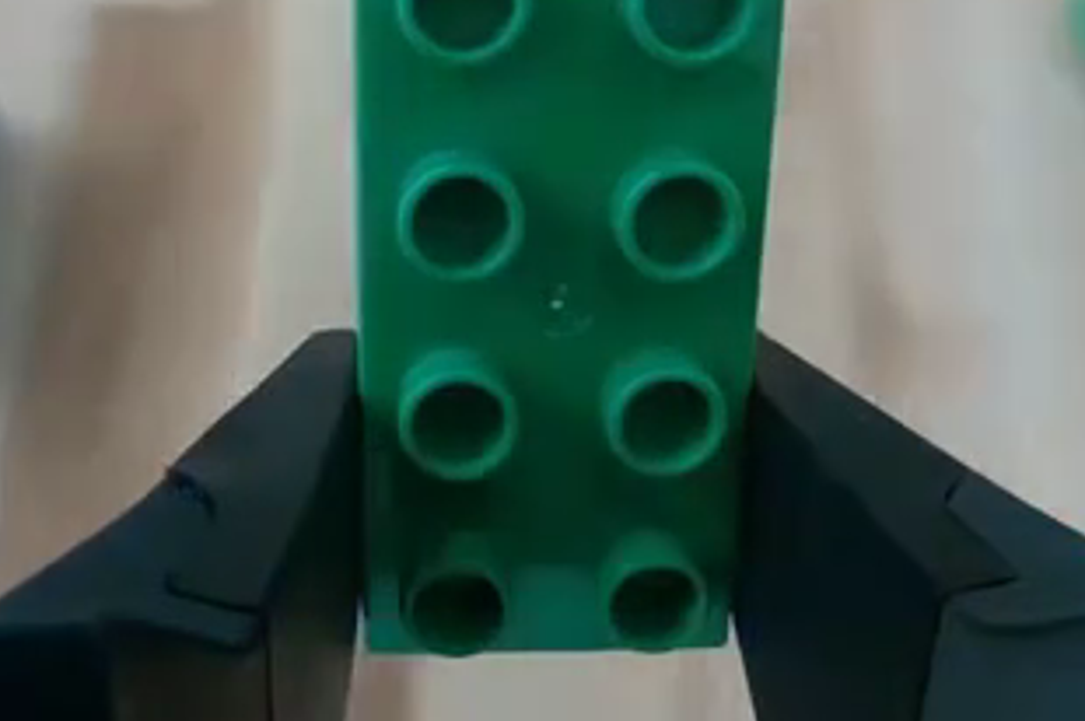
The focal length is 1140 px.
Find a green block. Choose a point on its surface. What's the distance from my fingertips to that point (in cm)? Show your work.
Where the fingertips would meet: at (540, 393), depth ≈ 11.0 cm
Green block: at (572, 8), depth ≈ 8.1 cm
Ahead = object depth − fingertip depth = 8.1 − 11.0 = -2.9 cm
Right of the fingertips ≈ 0.0 cm
Down from the fingertips ≈ -3.2 cm
Straight-line distance = √(ahead² + right² + down²) = √((-2.9)² + 0.0² + (-3.2)²) = 4.3 cm
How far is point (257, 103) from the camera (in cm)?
26.1
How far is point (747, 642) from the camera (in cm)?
8.9
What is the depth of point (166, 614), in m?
0.058
